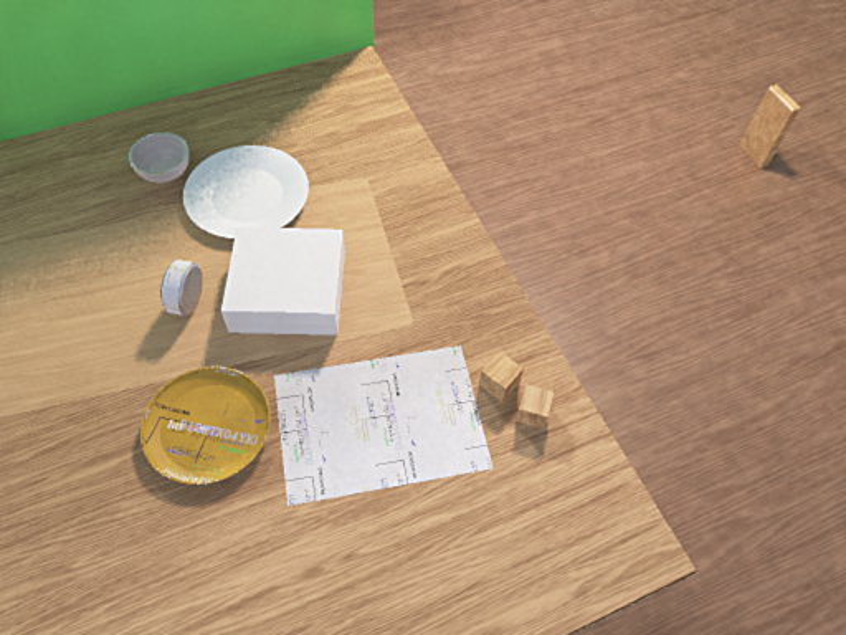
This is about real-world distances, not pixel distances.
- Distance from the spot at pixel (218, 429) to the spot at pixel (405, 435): 27.6 centimetres
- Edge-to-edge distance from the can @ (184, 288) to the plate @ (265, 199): 9.1 centimetres
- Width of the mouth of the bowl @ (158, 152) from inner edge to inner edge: 9.7 centimetres
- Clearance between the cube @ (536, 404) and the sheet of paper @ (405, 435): 5.2 centimetres
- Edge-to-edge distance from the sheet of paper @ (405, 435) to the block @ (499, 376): 1.1 centimetres
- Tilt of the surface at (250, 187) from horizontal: 0 deg
